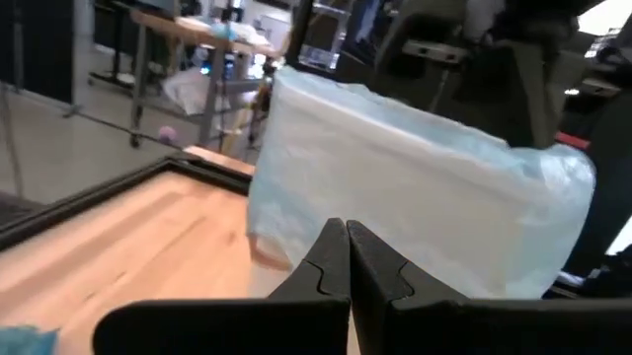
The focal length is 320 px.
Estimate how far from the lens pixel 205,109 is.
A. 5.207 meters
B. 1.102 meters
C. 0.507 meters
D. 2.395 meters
D

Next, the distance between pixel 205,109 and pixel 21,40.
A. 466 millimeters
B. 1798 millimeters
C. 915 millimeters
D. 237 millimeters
B

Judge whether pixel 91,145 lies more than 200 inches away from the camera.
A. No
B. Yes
A

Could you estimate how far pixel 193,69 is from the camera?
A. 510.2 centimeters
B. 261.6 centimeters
B

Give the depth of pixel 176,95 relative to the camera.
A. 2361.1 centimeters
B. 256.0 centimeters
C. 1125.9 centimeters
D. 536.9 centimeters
B

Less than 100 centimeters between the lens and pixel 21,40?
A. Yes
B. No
B

